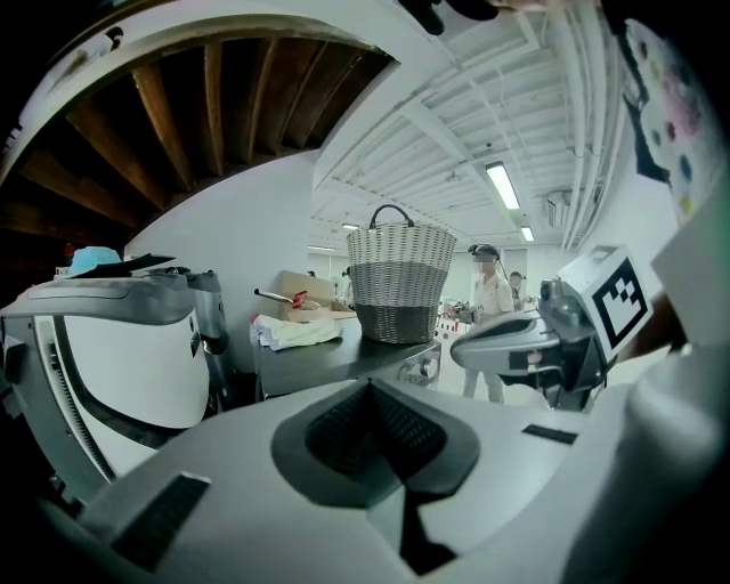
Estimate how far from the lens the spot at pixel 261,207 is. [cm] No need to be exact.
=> 136 centimetres
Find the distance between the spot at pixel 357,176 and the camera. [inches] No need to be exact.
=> 89 inches
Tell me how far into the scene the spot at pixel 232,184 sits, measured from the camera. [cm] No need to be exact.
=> 115 centimetres
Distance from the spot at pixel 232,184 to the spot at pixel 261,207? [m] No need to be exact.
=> 0.35 metres
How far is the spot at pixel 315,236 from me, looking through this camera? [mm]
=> 4527 millimetres
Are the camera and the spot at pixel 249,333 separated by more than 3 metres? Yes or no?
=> No
